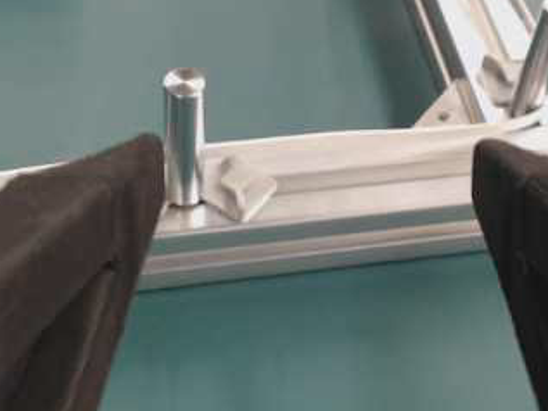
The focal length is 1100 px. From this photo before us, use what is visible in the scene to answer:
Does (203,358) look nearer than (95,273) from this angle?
No

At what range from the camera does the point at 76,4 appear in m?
0.454

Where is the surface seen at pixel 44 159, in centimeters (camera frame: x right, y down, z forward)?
(-8.3, -1.7, 40.0)

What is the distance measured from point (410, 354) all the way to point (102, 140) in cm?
13.8

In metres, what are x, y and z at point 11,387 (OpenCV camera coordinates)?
(-0.030, 0.021, 0.129)

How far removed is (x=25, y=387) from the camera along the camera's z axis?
0.133 metres

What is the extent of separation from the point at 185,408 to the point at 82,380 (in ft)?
0.668

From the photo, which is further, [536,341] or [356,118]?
[356,118]

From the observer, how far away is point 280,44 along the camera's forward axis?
0.446 metres

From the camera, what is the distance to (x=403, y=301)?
37.2 cm

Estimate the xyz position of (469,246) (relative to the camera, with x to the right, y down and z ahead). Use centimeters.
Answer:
(6.7, 1.4, 38.1)

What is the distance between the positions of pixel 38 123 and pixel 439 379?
0.571 feet

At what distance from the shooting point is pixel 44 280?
13.0 centimetres

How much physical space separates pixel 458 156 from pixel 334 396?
3.58 inches

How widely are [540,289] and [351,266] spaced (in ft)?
0.759

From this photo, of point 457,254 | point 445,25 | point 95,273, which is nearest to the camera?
point 95,273

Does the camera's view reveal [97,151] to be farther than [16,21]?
No

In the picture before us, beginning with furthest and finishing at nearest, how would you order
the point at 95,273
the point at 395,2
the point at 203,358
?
the point at 395,2 → the point at 203,358 → the point at 95,273

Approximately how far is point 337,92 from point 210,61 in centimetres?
5.3

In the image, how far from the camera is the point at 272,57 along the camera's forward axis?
440mm

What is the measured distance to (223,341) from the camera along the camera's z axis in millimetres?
358

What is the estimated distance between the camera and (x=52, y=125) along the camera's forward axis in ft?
1.348

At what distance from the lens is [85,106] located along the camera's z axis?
41.8 centimetres
